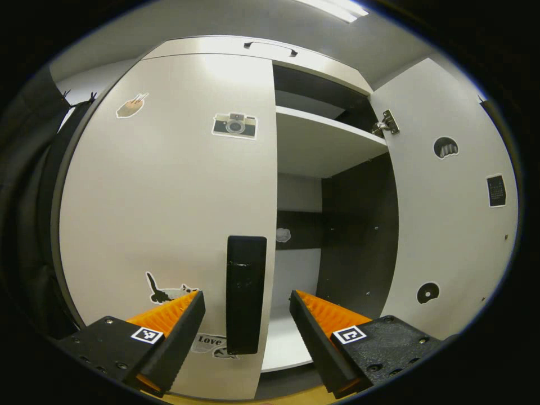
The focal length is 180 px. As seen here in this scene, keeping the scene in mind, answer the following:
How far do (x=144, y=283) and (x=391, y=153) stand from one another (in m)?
0.433

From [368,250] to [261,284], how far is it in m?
0.299

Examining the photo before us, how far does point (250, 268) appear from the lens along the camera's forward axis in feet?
0.417

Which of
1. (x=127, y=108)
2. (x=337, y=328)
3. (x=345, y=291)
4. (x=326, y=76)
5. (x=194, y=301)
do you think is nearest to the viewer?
(x=337, y=328)

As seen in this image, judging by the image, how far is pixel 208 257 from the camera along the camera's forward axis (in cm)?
15.9

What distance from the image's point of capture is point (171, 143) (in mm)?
165

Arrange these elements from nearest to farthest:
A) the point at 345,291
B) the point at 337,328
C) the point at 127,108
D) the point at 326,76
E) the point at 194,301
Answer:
the point at 337,328 < the point at 194,301 < the point at 127,108 < the point at 326,76 < the point at 345,291

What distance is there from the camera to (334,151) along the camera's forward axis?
33.1cm

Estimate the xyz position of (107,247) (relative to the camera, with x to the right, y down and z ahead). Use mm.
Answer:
(-167, 54, 125)

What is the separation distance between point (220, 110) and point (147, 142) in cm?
9.8

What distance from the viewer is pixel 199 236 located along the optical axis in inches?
6.31

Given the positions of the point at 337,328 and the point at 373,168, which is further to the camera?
the point at 373,168

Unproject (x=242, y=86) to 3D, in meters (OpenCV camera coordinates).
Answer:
(-0.033, -0.187, 0.205)

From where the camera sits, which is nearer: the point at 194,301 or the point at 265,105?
the point at 194,301

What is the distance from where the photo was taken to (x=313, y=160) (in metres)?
0.386

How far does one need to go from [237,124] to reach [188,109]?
67 mm

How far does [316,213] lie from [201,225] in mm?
403

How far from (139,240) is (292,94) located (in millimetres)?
421

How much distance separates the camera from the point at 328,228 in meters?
0.481

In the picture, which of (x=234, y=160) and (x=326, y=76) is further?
(x=326, y=76)

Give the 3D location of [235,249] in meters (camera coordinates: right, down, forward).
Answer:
(-0.025, 0.039, 0.126)

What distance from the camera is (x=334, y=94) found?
0.330 meters

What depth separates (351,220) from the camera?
1.292 ft
